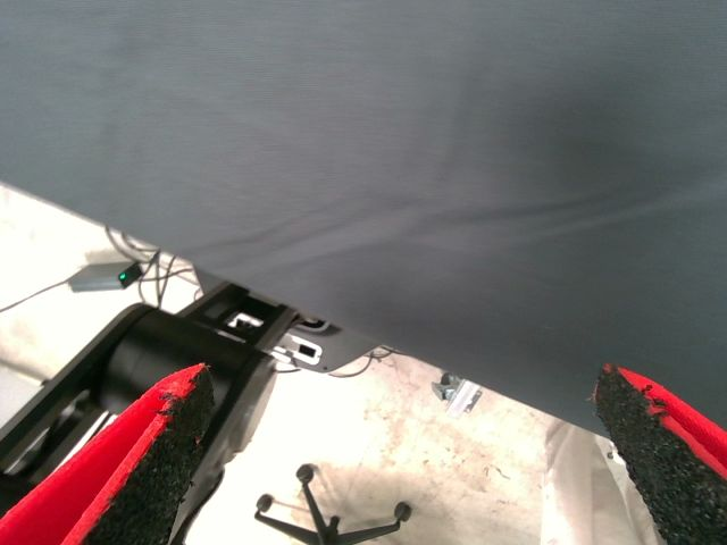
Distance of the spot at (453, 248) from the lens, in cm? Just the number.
15
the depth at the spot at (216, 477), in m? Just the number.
0.43
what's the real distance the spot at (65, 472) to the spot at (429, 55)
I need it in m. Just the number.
0.13
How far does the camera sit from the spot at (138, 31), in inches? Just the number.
5
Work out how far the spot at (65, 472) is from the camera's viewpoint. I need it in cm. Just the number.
6
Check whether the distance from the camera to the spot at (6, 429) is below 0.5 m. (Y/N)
Y
